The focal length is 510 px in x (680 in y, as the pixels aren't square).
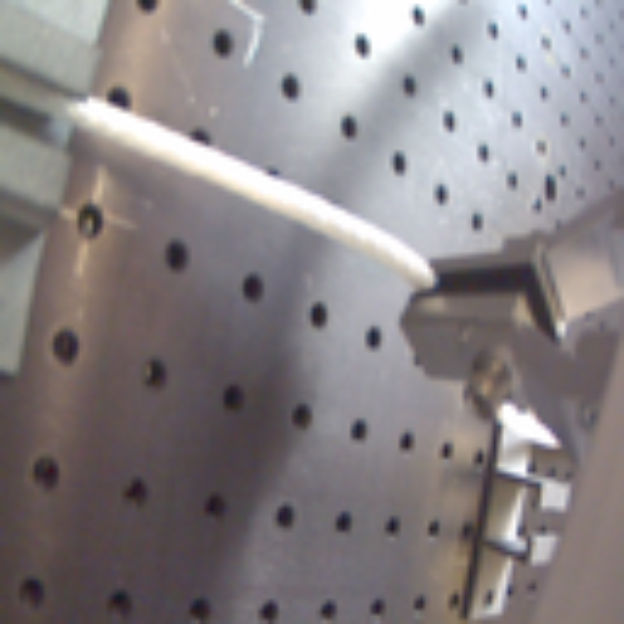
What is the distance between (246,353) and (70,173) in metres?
0.06

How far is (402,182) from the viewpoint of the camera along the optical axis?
0.19 metres

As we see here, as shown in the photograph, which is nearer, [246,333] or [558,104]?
[246,333]

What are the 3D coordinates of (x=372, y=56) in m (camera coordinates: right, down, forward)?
(0.020, -0.071, 0.177)

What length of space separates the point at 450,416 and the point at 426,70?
0.350ft

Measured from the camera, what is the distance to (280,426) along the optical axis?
0.514ft

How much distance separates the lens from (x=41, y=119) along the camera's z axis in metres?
0.11

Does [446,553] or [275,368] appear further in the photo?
[446,553]

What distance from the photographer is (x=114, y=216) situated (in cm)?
12.5

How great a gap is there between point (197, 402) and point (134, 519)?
30mm

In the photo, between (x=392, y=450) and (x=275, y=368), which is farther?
(x=392, y=450)

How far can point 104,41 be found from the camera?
0.12 meters

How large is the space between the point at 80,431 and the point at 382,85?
134 mm

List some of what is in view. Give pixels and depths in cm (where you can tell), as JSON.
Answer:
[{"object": "fixture", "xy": [504, 514], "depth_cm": 22.6}, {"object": "cable", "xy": [251, 192]}]

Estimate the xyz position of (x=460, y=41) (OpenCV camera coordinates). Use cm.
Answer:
(6.4, -9.1, 20.8)

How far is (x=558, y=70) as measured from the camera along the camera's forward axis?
26.6cm

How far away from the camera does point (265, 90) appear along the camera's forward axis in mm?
151

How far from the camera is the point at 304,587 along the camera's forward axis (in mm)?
163
